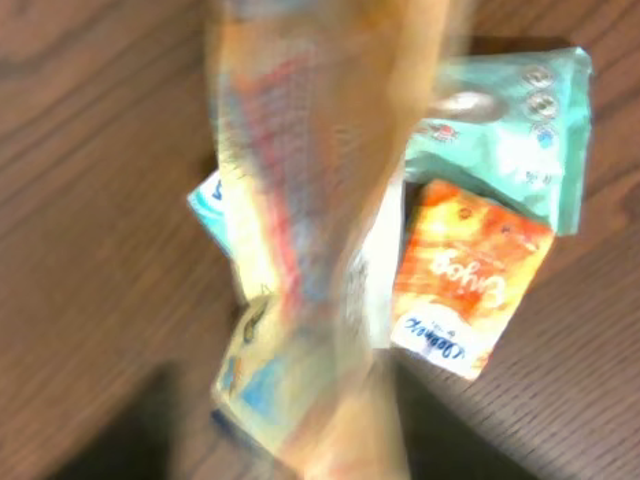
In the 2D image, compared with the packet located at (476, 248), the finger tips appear lower.
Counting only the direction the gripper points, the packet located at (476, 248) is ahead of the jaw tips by 10 cm.
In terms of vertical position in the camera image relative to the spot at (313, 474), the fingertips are further up.
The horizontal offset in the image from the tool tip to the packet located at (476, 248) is 9 cm to the right.
